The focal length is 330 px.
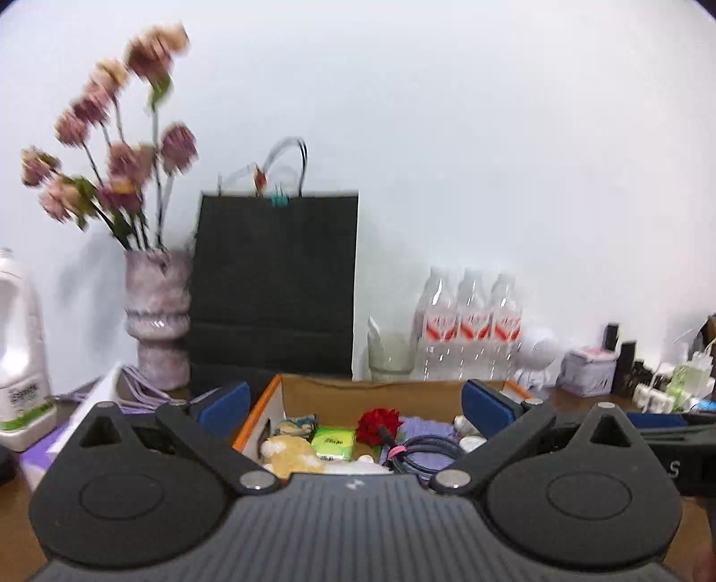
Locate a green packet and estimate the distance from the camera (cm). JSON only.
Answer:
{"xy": [334, 441], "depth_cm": 35.8}

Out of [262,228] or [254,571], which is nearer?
[254,571]

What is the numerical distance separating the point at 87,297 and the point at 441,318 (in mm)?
749

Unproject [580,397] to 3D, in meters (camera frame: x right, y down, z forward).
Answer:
(0.434, 0.190, 0.520)

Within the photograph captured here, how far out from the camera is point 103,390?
0.230 metres

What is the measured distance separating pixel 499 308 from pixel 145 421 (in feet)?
1.835

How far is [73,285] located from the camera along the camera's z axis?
0.575 m

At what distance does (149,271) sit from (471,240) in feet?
1.788

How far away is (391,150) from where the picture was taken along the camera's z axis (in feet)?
1.802

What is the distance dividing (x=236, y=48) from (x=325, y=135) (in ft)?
0.999

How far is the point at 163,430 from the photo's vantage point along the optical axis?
0.076 metres

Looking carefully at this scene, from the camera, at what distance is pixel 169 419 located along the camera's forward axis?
3.09 inches

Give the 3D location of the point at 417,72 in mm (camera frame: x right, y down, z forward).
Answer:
(118, -438, 530)

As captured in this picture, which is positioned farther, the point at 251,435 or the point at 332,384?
the point at 332,384

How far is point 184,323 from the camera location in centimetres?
48.6

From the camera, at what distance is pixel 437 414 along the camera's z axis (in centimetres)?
43.6

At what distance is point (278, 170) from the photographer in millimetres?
532

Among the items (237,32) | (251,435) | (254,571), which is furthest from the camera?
(237,32)
